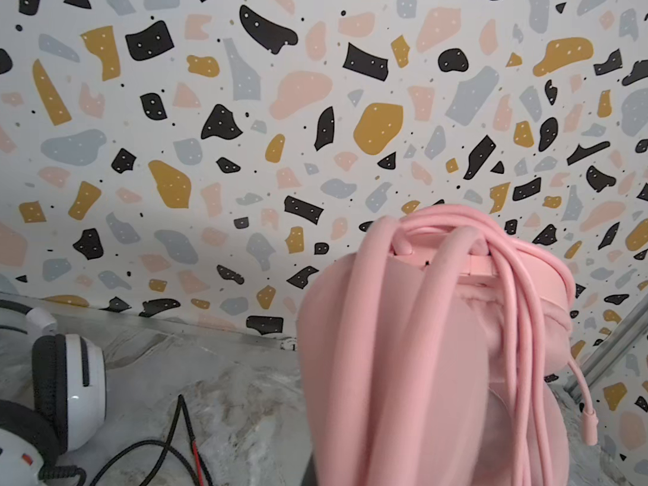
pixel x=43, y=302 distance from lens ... 21.1 in
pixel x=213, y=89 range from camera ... 17.1 in
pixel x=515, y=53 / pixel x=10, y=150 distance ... 22.2 in
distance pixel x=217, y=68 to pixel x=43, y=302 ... 14.1 in
